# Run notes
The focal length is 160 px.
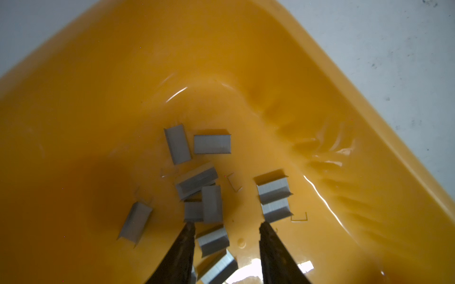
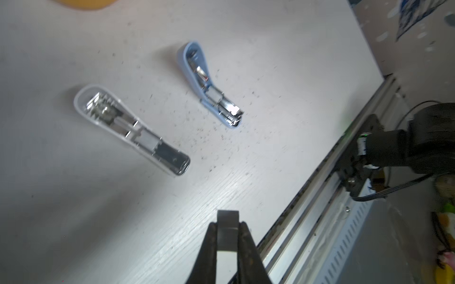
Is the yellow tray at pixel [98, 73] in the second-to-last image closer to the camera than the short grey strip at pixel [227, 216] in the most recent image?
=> yes
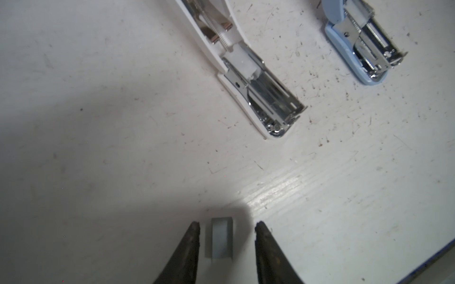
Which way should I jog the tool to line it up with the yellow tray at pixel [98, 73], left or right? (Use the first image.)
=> left
